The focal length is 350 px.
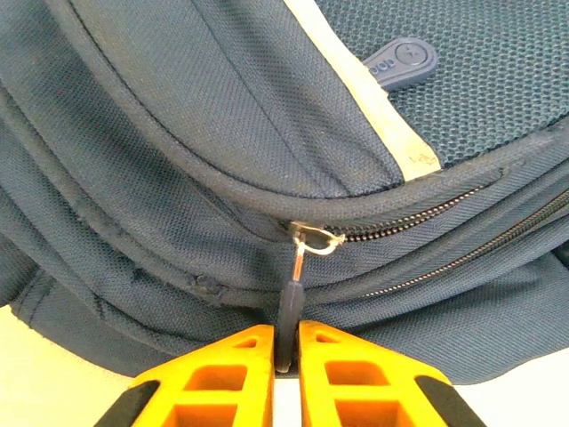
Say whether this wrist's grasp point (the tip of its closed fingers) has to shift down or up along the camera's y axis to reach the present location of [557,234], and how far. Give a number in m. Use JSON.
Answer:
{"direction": "up", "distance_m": 0.027}

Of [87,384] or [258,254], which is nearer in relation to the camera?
[258,254]

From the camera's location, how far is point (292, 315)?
3.52 inches

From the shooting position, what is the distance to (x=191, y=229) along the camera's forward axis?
99 millimetres

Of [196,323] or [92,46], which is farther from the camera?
[196,323]

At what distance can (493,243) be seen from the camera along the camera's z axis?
10.7 cm

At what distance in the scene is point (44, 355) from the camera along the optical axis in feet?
0.476

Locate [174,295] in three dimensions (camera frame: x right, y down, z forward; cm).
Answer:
(-3.4, 2.7, 11.0)

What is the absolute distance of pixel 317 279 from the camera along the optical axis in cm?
10.0

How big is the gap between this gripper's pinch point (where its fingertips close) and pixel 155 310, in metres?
0.044

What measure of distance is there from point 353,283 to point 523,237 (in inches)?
2.26

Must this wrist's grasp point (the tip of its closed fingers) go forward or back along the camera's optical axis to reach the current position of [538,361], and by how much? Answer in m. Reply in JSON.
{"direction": "forward", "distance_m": 0.065}

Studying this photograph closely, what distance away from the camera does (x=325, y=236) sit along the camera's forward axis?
9.0 centimetres

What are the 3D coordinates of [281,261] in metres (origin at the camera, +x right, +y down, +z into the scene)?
(0.000, 0.015, 0.102)

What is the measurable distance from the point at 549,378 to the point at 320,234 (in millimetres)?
150

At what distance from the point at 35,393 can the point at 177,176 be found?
0.388 feet

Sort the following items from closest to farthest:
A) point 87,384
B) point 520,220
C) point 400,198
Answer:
point 400,198, point 520,220, point 87,384

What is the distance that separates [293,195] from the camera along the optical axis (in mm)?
82

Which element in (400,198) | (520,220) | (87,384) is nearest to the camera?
(400,198)

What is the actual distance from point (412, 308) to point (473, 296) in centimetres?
2.5

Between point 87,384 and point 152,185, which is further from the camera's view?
point 87,384

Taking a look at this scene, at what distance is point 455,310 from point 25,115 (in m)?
0.148

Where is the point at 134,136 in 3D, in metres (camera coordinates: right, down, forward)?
(-0.042, -0.022, 0.099)

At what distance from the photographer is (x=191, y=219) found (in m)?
0.100

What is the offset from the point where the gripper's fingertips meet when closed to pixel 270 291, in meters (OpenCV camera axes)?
(-0.004, -0.011, 0.009)

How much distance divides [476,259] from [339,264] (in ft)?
0.156

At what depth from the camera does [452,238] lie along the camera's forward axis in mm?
99
